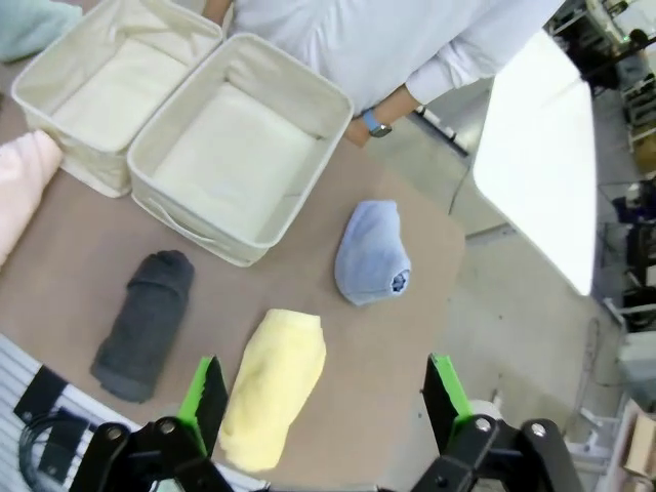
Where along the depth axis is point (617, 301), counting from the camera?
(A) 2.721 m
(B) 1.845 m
A
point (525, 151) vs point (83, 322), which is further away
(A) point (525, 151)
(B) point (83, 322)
A
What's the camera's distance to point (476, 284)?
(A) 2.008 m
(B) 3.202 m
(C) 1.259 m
A
